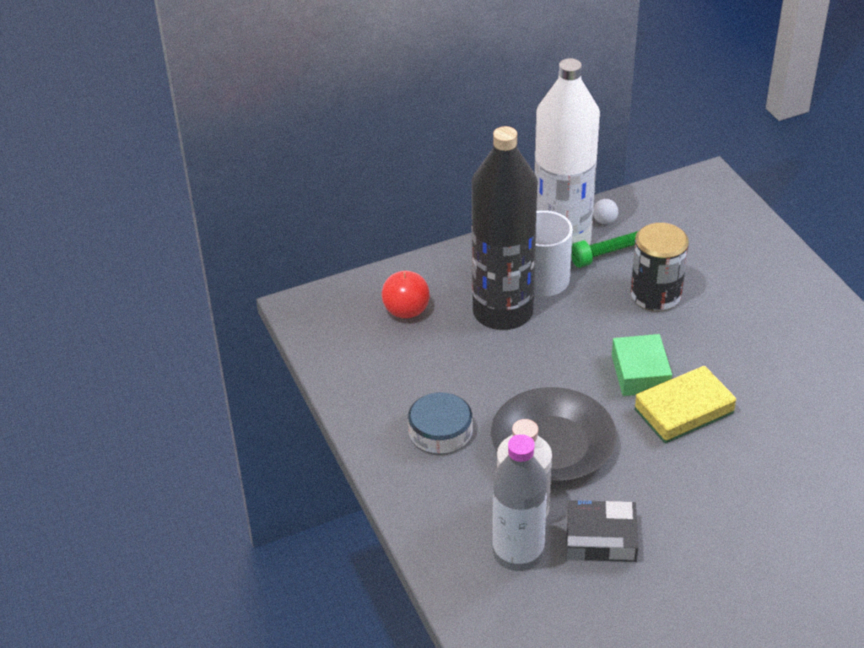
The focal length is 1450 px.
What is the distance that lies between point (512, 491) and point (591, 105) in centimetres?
62.4

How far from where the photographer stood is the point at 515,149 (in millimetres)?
1887

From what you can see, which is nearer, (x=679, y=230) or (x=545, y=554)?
(x=545, y=554)

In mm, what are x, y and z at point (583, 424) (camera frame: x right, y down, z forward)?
(200, 133, 1917)

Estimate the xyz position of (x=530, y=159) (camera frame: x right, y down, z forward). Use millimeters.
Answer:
(175, -294, 2586)

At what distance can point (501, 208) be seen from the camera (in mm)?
1908

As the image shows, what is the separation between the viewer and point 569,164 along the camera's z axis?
2.052m

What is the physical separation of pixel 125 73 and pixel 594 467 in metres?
2.775

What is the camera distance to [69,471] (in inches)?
122.91

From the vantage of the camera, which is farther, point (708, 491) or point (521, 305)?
point (521, 305)

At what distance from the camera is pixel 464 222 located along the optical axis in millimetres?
2618

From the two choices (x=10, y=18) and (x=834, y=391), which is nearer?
(x=834, y=391)

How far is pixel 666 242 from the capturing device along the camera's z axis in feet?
6.631

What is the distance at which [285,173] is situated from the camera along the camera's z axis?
2.377m

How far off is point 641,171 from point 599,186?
3.811ft

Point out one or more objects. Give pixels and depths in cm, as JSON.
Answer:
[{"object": "sponge", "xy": [684, 404], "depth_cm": 190.8}, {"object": "bottle", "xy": [568, 150], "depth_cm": 203.5}]

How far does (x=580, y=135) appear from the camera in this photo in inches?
79.51

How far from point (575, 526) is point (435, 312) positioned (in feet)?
1.475
